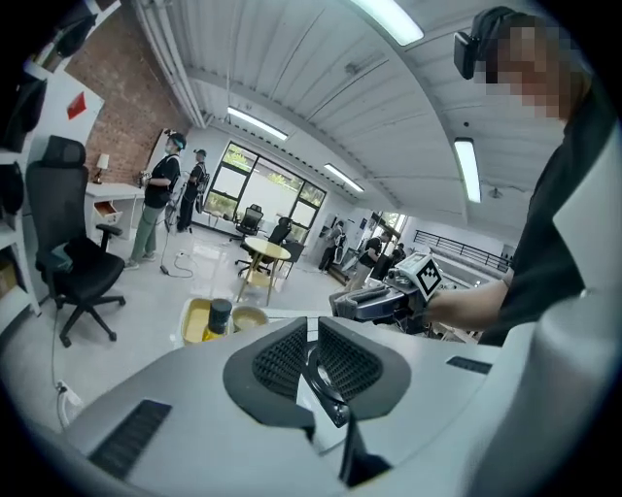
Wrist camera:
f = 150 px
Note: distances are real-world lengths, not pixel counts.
Quick check: how far is the spot at pixel (242, 145) from the spot at pixel (213, 293)? A rough figure will do.

4.2 m

Which has the lower depth value, the spot at pixel (192, 236) or the spot at pixel (227, 185)?

the spot at pixel (192, 236)

Looking at this photo, is the spot at pixel (250, 233) farther from the camera than the spot at pixel (213, 293)?

yes

The spot at pixel (242, 145) is how far from the camera? A rough figure will do.

3.6 m

Quick check: how far is the spot at pixel (250, 233) from the spot at pixel (196, 190)? A rough figure will do.

1.7 m

Straight-line distance, the spot at pixel (192, 236) to the spot at pixel (227, 185)? A rough figure will do.

2.0 m

Camera-to-spot at pixel (241, 276) range? A rough figure will do.

2.3 m

From where this photo was taken, how far away is the spot at pixel (196, 190)? A rough figure will do.

2.5 m

